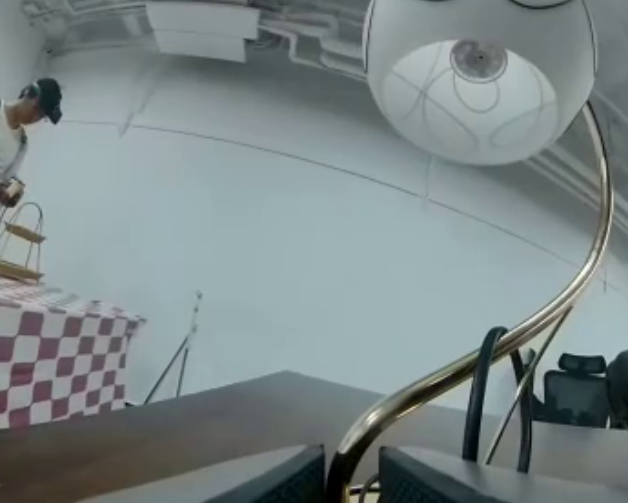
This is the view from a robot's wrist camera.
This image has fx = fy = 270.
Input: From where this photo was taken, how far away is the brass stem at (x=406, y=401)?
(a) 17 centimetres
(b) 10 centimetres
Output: b
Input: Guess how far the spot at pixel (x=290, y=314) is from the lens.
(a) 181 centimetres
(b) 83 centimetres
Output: a
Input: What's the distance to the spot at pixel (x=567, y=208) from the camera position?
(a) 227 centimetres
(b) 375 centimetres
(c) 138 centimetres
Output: a
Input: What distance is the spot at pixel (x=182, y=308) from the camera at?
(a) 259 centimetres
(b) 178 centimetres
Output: b
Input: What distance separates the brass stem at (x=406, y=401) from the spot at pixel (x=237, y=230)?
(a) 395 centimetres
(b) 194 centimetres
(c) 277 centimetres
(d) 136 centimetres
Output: b
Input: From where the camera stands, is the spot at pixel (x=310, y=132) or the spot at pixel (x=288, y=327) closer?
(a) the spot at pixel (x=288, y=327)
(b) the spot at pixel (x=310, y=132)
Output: a
